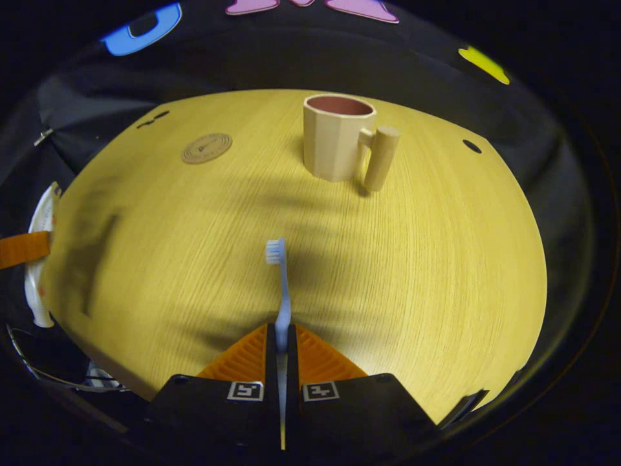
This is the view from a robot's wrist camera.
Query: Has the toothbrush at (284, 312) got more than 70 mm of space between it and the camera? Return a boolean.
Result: True
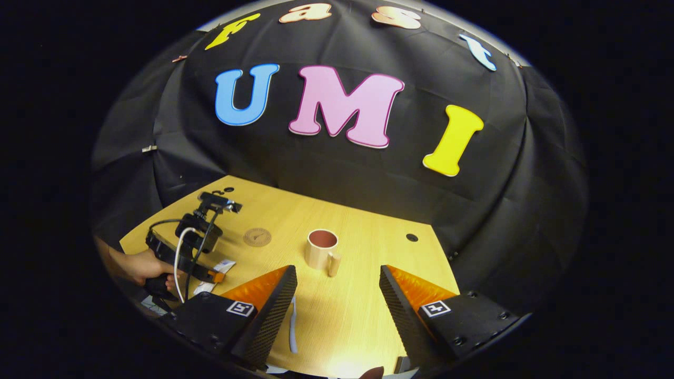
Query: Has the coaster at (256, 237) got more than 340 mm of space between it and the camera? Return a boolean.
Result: True
